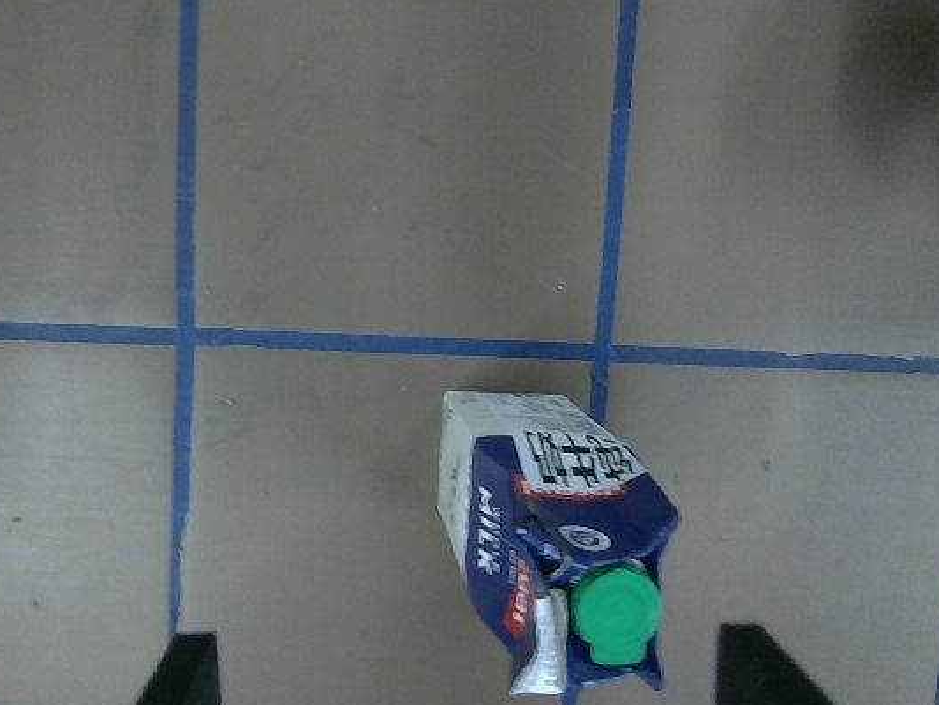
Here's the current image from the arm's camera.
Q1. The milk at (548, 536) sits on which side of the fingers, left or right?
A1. right

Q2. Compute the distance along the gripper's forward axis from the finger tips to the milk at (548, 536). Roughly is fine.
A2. 12 centimeters

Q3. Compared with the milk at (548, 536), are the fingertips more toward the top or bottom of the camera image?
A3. bottom

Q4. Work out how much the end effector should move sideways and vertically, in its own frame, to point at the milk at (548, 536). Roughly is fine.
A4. right by 4 centimeters, then down by 2 centimeters

